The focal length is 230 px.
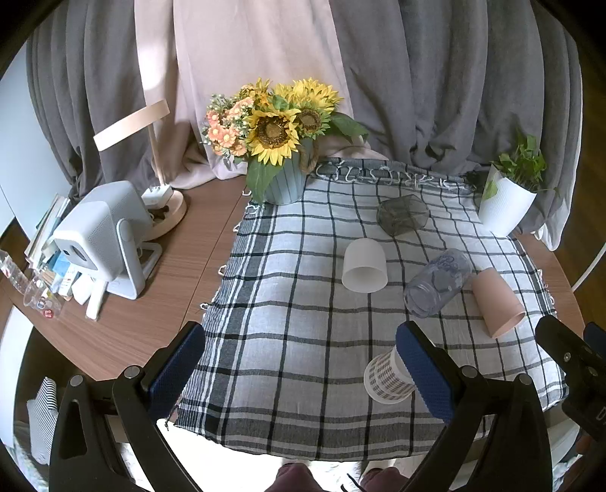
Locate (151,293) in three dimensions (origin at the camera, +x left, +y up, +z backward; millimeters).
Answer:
(281, -69, -372)

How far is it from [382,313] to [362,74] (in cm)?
52.3

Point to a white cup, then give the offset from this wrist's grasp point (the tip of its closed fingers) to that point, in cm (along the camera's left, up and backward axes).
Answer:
(364, 266), offset (-8.9, 2.2, -18.0)

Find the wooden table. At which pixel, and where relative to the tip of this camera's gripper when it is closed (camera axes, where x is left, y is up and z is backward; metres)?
(125, 333), offset (0.312, -0.102, -0.182)

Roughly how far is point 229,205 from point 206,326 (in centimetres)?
31.7

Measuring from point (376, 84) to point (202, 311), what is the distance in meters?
0.585

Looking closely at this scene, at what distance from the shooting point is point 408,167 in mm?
549

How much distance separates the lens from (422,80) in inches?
13.89

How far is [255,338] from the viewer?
1.020ft

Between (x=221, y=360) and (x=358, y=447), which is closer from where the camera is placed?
(x=358, y=447)

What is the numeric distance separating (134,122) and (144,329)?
0.378 m

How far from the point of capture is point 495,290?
0.893 feet

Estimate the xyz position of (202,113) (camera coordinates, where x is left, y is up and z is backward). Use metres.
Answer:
(0.237, 0.347, -0.448)

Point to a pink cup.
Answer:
[498, 303]

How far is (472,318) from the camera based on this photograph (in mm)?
302

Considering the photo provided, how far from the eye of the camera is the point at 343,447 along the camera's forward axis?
8.08 inches

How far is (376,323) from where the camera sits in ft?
1.041

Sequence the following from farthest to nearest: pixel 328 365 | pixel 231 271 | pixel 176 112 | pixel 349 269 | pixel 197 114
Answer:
pixel 176 112 > pixel 197 114 > pixel 231 271 > pixel 349 269 > pixel 328 365

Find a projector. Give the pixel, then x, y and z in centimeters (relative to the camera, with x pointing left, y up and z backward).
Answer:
(102,235), at (30.6, 3.4, -26.3)

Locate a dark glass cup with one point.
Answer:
(402, 214)

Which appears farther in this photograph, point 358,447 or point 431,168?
point 431,168

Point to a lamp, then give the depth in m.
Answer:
[136,124], 0.300 m

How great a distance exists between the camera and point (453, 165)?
49.1cm
